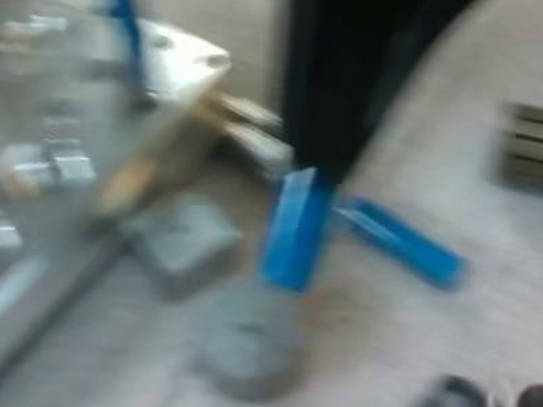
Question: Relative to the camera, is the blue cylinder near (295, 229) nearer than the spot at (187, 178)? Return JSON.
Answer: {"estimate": true}

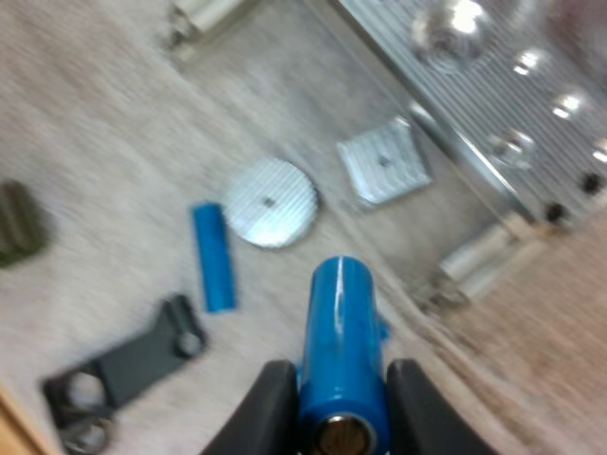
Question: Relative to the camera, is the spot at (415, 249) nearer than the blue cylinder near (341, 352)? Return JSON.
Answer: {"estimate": false}

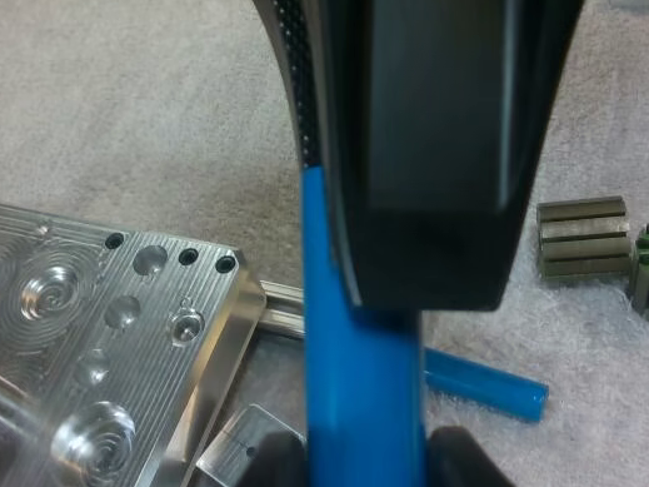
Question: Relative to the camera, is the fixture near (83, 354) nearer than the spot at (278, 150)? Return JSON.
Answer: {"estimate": true}

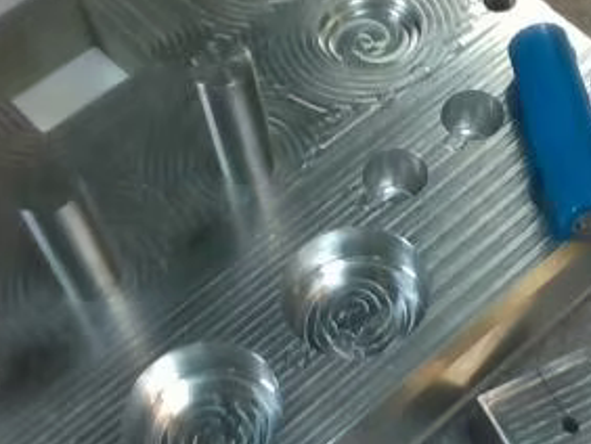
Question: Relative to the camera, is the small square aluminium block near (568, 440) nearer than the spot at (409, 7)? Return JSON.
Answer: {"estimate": true}

